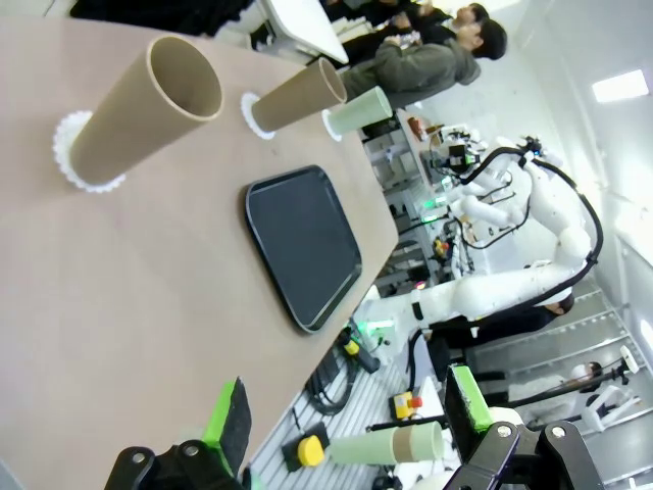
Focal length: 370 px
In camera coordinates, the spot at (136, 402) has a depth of 32.7 centimetres.
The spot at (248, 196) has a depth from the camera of 54.1 centimetres.
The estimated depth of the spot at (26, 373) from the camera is 22.6 centimetres.
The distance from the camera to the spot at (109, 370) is 31.2 centimetres.
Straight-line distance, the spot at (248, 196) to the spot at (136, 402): 33.0 centimetres.
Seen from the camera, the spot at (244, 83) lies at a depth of 69.0 centimetres.
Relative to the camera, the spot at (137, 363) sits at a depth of 34.6 centimetres.
